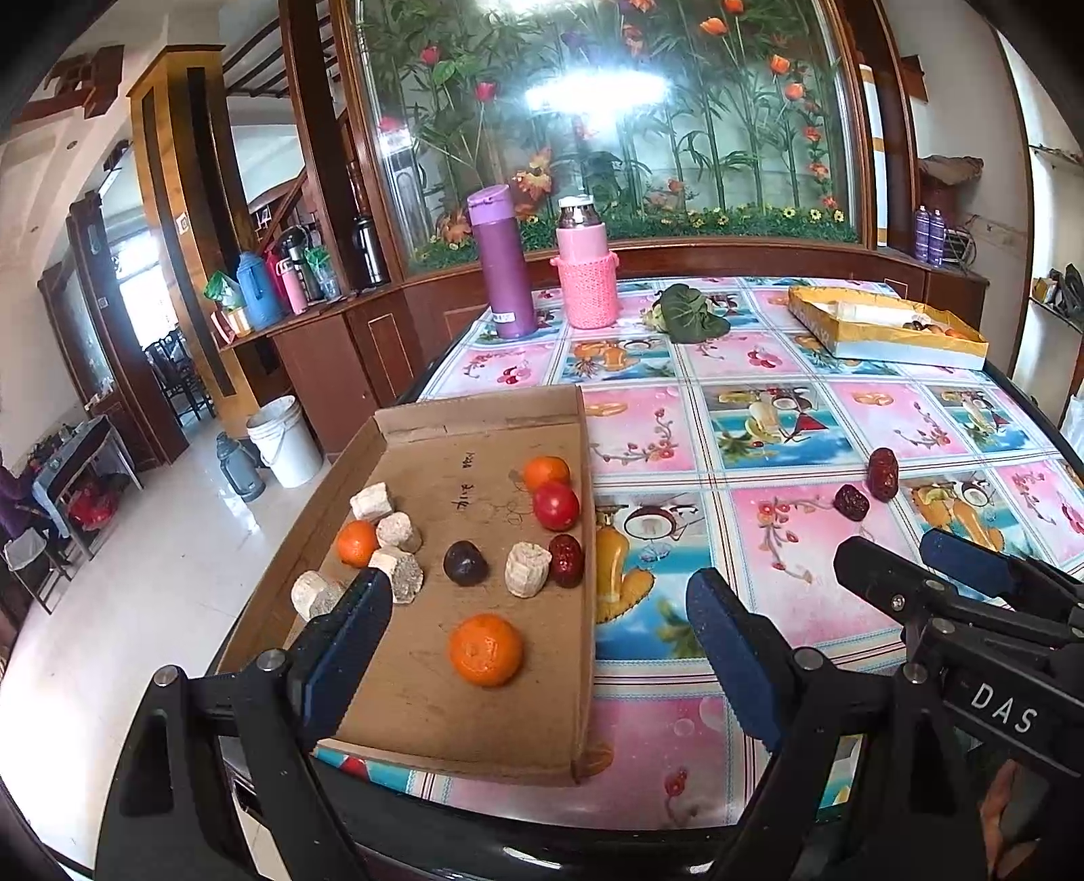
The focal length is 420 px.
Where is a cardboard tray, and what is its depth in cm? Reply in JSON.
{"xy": [475, 718], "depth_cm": 17.2}
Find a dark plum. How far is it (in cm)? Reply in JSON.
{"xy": [464, 563], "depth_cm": 23.4}
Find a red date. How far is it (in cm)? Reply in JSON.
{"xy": [568, 560], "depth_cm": 22.5}
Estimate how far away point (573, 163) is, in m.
1.157
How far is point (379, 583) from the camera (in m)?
0.103
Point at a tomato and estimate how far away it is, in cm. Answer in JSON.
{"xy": [556, 505], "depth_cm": 25.7}
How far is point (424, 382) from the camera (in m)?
0.504
